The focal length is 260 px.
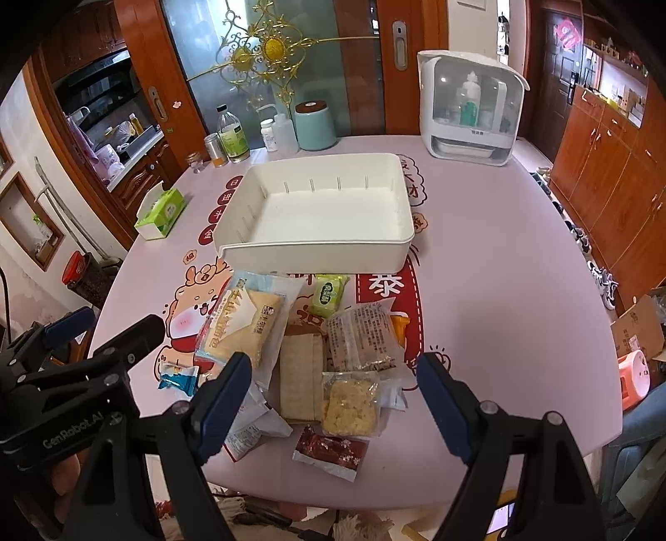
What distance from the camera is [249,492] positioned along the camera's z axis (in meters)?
0.240

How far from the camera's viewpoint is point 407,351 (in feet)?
1.070

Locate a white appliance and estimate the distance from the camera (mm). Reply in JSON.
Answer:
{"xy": [473, 104], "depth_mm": 428}

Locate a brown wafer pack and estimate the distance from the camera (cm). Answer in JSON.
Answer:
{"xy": [301, 378], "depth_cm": 29.5}

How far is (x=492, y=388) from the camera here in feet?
0.909

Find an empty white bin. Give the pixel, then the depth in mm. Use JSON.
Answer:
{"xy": [321, 216], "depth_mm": 488}

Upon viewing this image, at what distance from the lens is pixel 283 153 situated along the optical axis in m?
0.664

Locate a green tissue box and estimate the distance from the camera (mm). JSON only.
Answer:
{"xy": [160, 212], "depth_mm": 507}

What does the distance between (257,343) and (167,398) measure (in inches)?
8.48

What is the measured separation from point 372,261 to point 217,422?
12.56 inches

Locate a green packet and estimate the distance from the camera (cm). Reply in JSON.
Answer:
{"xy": [329, 293], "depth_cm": 37.4}

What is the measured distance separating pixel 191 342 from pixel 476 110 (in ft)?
2.579

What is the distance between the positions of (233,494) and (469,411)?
34.4cm

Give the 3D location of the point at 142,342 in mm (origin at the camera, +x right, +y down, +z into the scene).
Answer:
(-100, 29, 103)

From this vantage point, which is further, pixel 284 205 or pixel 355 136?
pixel 355 136

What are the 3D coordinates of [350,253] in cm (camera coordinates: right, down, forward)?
(2.3, -4.6, 35.3)

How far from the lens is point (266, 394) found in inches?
12.37

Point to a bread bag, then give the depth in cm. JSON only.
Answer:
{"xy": [245, 324], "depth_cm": 30.8}

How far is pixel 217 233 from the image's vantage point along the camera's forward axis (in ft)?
1.265

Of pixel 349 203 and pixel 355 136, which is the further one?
pixel 355 136

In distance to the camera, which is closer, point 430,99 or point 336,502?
point 336,502

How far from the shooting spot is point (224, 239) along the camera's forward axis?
40.5cm

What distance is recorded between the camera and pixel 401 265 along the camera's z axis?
0.376 meters
